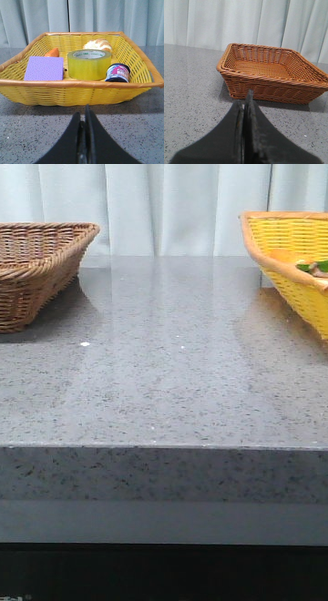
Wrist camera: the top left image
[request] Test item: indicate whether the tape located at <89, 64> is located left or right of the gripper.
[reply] Right
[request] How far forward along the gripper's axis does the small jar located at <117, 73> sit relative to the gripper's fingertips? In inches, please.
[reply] 7.7 in
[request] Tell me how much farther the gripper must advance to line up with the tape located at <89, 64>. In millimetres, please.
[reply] 265 mm
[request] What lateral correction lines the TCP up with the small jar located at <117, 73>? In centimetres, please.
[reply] Right: 6.3 cm
